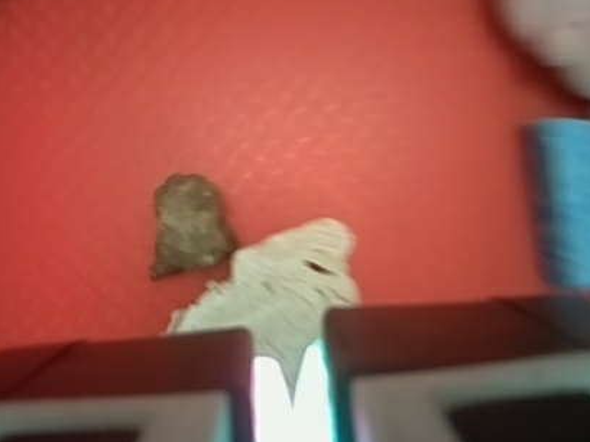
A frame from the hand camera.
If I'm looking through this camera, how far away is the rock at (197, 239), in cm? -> 16.4
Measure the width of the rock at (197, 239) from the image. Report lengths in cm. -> 2.4
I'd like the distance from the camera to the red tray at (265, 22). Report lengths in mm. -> 181
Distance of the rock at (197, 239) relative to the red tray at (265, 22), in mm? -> 86
